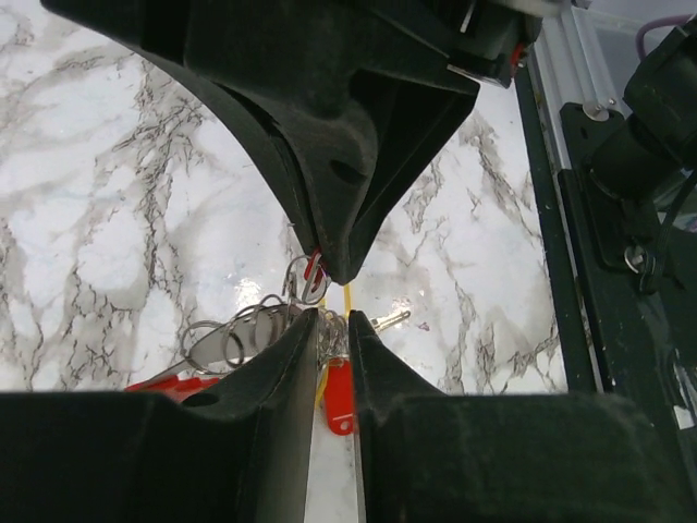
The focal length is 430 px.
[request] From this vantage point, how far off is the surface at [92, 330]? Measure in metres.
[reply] About 0.27 m.
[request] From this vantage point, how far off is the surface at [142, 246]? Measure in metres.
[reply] About 0.30 m.
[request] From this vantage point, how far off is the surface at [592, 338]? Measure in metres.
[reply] About 0.34 m.
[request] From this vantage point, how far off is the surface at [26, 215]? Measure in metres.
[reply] About 0.30 m.
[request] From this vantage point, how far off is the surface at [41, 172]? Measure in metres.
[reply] About 0.32 m.
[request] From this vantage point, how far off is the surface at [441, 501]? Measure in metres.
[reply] About 0.03 m.
